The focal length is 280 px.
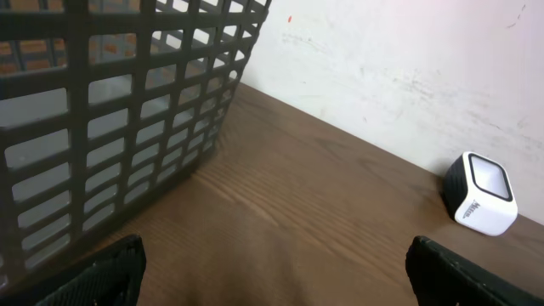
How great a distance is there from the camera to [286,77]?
24.27 inches

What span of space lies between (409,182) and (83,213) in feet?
1.696

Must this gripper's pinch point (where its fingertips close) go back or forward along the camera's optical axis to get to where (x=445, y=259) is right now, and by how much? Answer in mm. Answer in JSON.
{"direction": "back", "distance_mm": 20}

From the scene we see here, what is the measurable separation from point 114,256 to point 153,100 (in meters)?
0.141

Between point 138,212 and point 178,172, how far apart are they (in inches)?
2.23

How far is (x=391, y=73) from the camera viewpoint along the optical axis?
542 millimetres

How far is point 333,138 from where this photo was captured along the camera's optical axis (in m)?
0.569

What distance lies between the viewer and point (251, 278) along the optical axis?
267 mm

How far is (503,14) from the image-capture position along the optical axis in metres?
0.450

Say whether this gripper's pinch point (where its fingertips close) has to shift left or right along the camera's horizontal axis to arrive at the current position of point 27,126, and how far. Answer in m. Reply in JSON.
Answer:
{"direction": "left", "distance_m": 0.104}

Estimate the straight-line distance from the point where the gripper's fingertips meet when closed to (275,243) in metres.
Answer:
0.224

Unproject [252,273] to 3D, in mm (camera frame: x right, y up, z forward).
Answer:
(-21, -118, 271)

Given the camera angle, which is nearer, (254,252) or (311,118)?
(254,252)

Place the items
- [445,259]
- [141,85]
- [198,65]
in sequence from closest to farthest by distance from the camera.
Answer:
1. [445,259]
2. [141,85]
3. [198,65]

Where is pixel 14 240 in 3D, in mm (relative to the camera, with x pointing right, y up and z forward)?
(-137, -46, 144)

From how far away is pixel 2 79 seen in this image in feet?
0.324

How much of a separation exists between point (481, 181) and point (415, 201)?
0.368 feet

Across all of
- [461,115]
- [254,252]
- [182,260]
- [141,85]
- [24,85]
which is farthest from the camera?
[461,115]

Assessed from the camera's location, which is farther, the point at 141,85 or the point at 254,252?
the point at 254,252

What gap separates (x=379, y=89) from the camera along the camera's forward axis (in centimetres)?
56.3

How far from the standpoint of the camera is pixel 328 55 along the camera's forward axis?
56.7cm

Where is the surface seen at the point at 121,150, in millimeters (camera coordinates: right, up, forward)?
(-102, 2, 183)

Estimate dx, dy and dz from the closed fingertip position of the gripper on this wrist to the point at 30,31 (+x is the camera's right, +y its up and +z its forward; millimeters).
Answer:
(-86, 77, 2)

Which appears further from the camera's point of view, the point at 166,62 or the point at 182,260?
the point at 182,260

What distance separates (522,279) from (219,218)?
0.449 metres

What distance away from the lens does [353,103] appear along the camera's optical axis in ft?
1.943

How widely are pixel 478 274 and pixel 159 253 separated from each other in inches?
9.99
